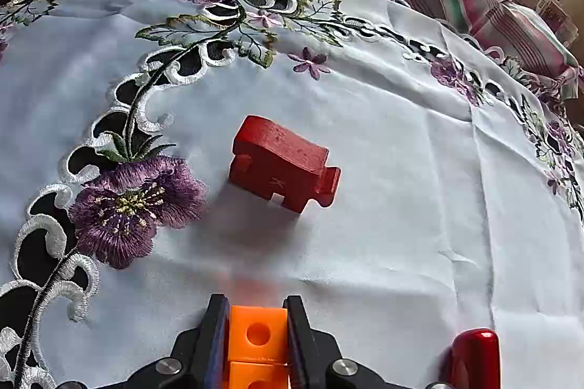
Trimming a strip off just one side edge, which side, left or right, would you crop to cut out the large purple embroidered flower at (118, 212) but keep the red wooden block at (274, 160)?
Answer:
left
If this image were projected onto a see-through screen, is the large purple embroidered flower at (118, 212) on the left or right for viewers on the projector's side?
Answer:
left
